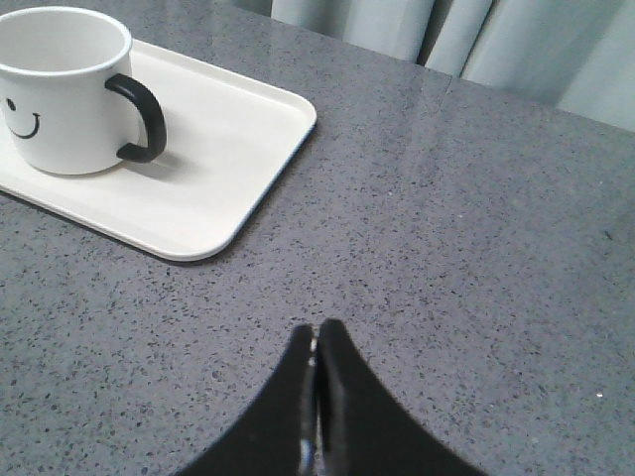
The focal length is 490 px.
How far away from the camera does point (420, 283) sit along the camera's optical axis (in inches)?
13.31

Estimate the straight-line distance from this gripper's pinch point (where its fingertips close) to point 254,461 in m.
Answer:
0.054

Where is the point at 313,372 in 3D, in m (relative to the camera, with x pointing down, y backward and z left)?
(0.027, -0.089, 0.000)

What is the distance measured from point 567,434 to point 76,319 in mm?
285

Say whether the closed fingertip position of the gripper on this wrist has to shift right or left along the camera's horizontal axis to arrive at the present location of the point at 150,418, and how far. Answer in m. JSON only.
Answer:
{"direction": "left", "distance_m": 0.087}

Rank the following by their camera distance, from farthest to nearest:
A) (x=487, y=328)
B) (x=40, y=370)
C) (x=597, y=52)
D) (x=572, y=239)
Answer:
1. (x=597, y=52)
2. (x=572, y=239)
3. (x=487, y=328)
4. (x=40, y=370)

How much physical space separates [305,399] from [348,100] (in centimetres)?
44.0

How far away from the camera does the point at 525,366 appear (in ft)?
0.995

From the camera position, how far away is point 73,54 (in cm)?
36.4

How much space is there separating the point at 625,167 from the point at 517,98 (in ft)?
0.429

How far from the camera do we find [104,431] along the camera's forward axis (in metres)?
0.243

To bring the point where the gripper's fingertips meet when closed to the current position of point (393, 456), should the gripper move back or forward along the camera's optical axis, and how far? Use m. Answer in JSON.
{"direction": "back", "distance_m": 0.053}

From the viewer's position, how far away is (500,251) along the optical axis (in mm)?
371

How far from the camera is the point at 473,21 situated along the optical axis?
51.9 cm

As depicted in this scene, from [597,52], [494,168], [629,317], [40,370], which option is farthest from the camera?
[597,52]

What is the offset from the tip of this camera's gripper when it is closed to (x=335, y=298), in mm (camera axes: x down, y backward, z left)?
(15, -202, -11)

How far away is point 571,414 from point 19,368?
0.307 m

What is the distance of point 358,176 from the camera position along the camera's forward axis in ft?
1.343

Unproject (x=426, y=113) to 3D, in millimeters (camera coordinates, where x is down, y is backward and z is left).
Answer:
(-114, -493, -112)

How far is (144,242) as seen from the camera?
1.034 feet

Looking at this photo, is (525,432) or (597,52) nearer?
(525,432)

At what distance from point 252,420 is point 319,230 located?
11.27 inches

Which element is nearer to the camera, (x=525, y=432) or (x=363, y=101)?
(x=525, y=432)

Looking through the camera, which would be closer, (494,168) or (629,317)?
(629,317)

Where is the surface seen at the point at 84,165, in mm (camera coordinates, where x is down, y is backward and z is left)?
(-44, -350, 163)

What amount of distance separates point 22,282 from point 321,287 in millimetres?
182

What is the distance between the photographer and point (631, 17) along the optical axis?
19.34 inches
